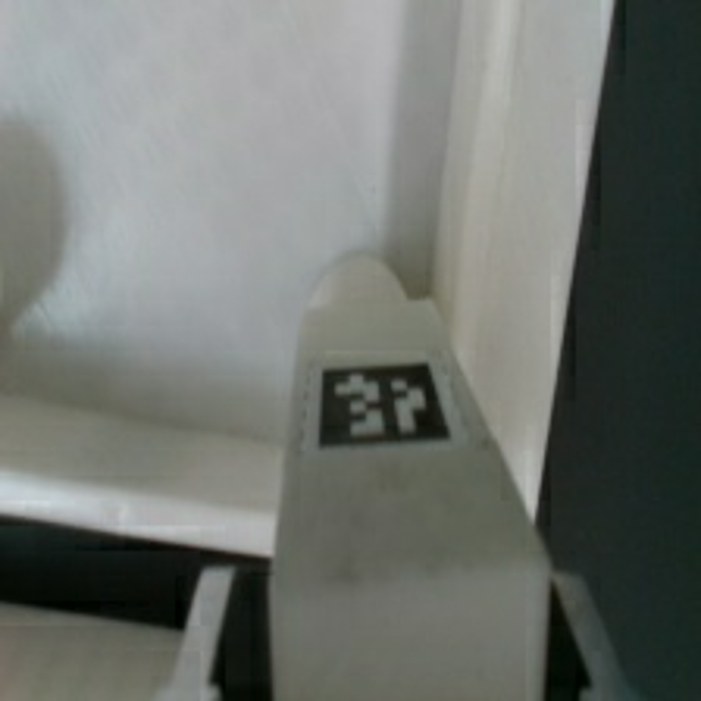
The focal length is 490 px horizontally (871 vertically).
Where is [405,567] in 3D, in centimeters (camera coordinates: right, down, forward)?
(0.6, 1.5, 6.1)

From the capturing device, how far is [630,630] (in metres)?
0.172

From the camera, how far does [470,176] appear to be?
115mm

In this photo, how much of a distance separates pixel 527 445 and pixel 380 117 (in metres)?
0.063

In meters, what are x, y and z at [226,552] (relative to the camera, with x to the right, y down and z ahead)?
(-0.040, 0.036, 0.154)

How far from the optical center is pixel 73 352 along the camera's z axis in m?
0.141

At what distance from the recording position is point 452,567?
2.39 inches

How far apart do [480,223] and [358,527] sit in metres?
0.066

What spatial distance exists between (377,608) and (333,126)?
0.092 m

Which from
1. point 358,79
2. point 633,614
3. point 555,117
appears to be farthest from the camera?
point 633,614

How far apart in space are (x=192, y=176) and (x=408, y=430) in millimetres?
84

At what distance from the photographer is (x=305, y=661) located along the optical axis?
60 mm

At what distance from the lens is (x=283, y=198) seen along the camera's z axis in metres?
0.138

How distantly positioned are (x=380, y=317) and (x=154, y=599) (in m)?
0.096

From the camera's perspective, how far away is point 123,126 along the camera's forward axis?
0.132m

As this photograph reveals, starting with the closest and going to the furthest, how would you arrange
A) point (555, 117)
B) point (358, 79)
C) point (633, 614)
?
point (555, 117) < point (358, 79) < point (633, 614)

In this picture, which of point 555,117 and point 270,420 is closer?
point 555,117

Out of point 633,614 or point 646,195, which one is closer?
point 646,195

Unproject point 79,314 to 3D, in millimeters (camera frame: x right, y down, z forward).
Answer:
(-77, -5, 139)

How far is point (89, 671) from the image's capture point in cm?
14.5

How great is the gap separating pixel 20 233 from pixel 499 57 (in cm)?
12.7

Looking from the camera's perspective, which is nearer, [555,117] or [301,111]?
[555,117]

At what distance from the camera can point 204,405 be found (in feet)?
0.479
